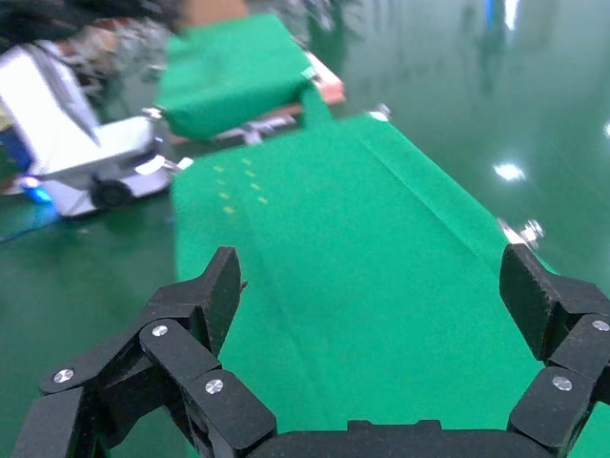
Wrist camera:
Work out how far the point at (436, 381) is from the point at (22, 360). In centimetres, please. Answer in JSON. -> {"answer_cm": 139.5}
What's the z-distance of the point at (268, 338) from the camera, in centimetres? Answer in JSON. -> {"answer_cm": 61.4}
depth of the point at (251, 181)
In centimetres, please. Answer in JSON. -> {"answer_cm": 94.9}
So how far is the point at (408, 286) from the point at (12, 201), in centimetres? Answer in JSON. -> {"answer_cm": 221.5}
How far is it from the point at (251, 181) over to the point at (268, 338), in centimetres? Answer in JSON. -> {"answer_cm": 43.2}
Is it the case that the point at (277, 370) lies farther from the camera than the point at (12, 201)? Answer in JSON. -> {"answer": false}
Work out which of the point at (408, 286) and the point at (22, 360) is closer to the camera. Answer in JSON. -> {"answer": "point at (408, 286)"}
